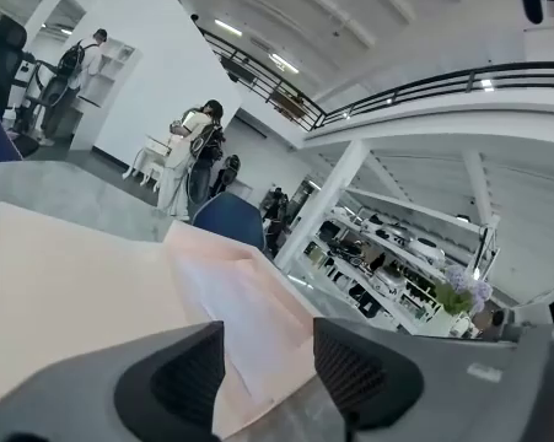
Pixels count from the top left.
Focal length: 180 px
depth from camera for the sheet at pixel (252, 313)
28 cm
Given point (334, 247) and point (227, 227), return the one closer to the camera.
Point (227, 227)
Checking: how far is the sheet at pixel (252, 313) from point (393, 157)?
353 cm
Please report the distance between the lens and point (404, 220).
211 cm
Is point (249, 65) more distant from the camera than 800 cm?
No
Which object, point (393, 157) or point (297, 59), has more distance to the camera?
Point (297, 59)
Looking at this photo, what's the depth of point (163, 77)?
239 cm
